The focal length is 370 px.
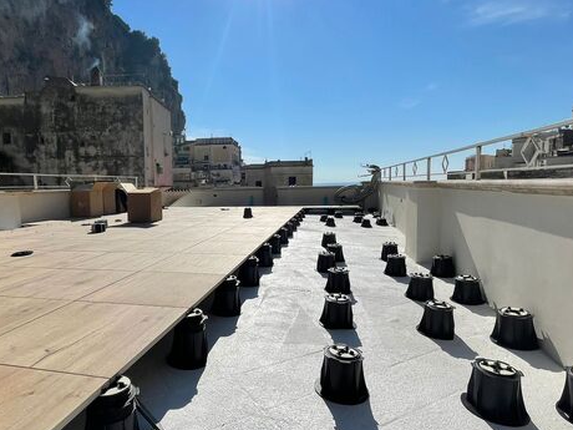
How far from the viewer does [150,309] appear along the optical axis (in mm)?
3067

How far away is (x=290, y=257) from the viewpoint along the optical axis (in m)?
8.11

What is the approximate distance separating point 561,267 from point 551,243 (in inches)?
10.9

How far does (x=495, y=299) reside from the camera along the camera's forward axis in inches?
200

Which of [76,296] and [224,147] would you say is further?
[224,147]

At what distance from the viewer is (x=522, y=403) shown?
276 centimetres

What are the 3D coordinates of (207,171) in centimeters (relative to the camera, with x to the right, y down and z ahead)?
(-1417, -757, 6245)

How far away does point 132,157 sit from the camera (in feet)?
87.5

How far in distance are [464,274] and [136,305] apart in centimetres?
522

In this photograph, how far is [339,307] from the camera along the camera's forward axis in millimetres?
4231

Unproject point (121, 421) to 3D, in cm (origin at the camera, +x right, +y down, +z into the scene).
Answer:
(-95, 118, 199)

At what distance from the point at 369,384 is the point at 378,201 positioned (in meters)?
18.1

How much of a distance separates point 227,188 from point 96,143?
10.9 m

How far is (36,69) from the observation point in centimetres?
5295

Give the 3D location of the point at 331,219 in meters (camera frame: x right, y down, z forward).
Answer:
(1.63, 0.20, 14.48)

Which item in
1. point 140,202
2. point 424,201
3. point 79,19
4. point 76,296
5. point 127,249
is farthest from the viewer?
point 79,19

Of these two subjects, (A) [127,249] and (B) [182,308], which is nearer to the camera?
(B) [182,308]

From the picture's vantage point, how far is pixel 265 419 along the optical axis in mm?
2547

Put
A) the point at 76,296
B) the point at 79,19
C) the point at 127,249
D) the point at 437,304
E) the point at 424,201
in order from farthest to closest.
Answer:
1. the point at 79,19
2. the point at 424,201
3. the point at 127,249
4. the point at 437,304
5. the point at 76,296

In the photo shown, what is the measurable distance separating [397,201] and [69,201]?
1114 cm

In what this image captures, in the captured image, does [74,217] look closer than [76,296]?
No

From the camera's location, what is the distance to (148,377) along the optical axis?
9.96 ft

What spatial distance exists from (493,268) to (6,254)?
7.17 metres
